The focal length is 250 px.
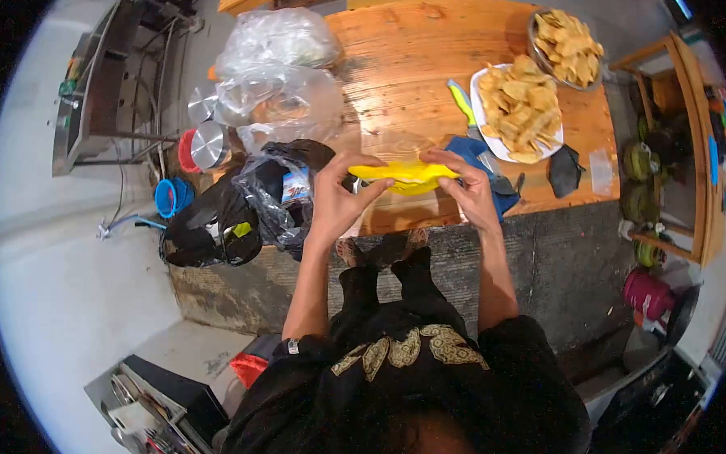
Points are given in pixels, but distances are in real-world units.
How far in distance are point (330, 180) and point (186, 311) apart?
84.15 inches

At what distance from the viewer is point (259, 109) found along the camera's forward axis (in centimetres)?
53.8

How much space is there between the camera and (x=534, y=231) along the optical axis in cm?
116.8

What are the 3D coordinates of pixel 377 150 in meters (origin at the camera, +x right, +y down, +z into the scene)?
(0.033, -0.168, 0.537)

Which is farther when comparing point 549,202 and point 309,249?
point 549,202

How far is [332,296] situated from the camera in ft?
4.915

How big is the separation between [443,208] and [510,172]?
0.179m

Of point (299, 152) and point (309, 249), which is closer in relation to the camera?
point (309, 249)

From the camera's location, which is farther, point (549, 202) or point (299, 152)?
point (549, 202)

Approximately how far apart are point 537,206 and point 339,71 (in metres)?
0.564

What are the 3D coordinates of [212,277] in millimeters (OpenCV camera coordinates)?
(-1107, 374, 1578)

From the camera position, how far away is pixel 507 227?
3.914 ft

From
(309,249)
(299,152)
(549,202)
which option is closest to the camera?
(309,249)

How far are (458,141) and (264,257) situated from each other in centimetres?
128.0

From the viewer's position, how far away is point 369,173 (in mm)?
299

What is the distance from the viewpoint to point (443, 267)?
1.283 meters

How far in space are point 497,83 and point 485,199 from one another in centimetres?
29.8

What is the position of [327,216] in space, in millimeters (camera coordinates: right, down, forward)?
(-44, -12, 302)

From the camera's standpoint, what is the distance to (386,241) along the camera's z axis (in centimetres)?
128.8

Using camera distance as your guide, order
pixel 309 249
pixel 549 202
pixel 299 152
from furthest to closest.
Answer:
pixel 549 202 → pixel 299 152 → pixel 309 249

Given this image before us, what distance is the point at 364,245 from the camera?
129.1 cm

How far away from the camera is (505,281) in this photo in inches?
13.44

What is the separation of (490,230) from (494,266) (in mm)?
61
